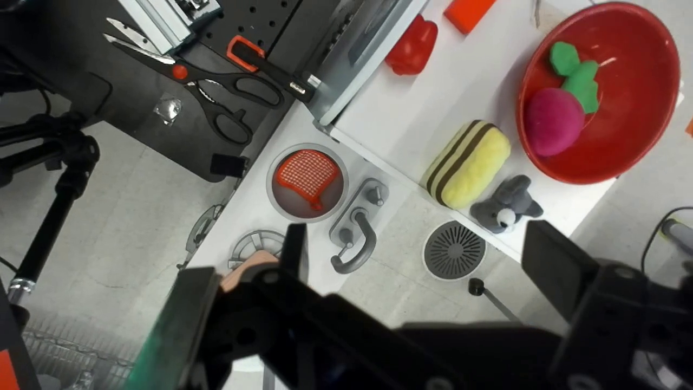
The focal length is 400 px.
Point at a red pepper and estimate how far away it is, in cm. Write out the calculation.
Location: (413, 45)
Endpoints: (400, 38), (429, 58)
Apparent size = sqrt((429 - 400)**2 + (58 - 38)**2) = 35 px
Actual size ~ 3.2 cm
Depth = focal length * actual size / apparent size = 400 * 3.2 / 35 = 36.6 cm
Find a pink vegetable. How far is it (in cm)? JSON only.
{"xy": [555, 124], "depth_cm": 36.8}
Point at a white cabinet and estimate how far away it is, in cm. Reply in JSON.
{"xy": [470, 71], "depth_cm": 39.0}
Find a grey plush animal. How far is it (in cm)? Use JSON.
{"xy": [508, 202], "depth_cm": 39.8}
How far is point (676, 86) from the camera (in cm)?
37.3
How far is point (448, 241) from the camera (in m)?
1.380
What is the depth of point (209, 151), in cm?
49.1
